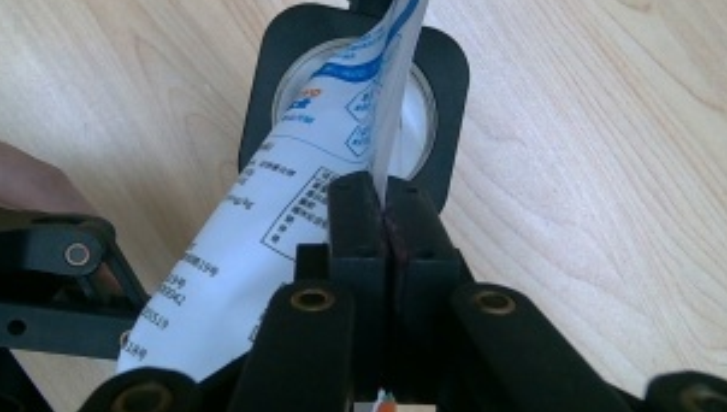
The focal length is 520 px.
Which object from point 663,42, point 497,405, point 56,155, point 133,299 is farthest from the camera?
point 663,42

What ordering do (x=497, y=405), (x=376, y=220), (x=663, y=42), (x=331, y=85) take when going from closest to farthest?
(x=497, y=405) → (x=376, y=220) → (x=331, y=85) → (x=663, y=42)

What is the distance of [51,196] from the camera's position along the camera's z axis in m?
0.142

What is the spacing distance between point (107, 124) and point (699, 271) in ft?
1.010

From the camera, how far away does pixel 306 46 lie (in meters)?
0.177

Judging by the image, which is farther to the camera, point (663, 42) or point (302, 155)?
point (663, 42)

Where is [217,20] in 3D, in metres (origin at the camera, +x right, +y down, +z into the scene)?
(-0.073, -0.092, 0.254)

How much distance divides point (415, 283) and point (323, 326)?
1.8 centimetres

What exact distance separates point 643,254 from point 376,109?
203 mm

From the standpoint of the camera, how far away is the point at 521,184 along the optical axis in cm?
26.9

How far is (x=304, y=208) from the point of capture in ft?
0.397

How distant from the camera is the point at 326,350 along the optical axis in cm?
6.4

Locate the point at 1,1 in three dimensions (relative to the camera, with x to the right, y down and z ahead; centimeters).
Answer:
(-17.8, -10.1, 24.2)

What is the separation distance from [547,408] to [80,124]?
0.255 meters

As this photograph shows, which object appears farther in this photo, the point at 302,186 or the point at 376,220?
the point at 302,186

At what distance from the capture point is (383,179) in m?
0.116

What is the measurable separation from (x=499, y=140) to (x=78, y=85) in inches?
8.30

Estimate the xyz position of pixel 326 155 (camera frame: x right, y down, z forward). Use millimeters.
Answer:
(-9, -12, 128)

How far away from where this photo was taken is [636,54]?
27.5cm

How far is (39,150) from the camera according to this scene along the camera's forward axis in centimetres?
24.4

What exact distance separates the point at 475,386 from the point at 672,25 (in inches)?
10.98

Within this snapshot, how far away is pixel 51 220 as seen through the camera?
105 millimetres
